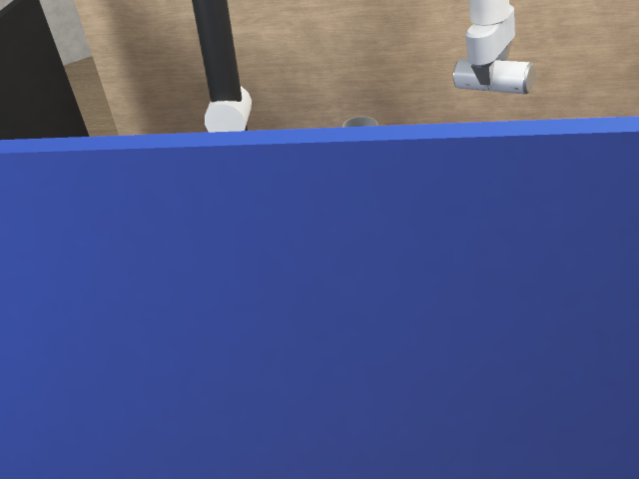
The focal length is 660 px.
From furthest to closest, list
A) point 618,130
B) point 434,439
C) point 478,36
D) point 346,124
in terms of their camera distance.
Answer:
1. point 346,124
2. point 478,36
3. point 434,439
4. point 618,130

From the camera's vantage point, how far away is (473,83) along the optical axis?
1.159 meters

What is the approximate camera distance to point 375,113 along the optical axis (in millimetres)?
1607

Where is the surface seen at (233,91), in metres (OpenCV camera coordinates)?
(-0.156, -0.267, 1.187)

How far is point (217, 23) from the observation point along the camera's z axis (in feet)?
3.619

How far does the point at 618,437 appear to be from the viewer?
64.5cm

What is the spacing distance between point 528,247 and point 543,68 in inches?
43.97

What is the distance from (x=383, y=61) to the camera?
1.520 metres

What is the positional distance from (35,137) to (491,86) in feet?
2.889

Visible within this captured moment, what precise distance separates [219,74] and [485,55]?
1.495 ft

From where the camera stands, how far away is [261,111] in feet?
5.368

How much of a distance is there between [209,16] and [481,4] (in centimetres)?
44.4

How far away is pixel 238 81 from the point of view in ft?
3.904

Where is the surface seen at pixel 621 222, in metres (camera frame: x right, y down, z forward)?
(0.221, -0.013, 0.482)

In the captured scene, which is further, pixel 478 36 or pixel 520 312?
pixel 478 36

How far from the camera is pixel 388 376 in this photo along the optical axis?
2.038 feet

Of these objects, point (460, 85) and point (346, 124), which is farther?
point (346, 124)

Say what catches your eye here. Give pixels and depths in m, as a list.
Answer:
- can (501, 78): 1.124 m
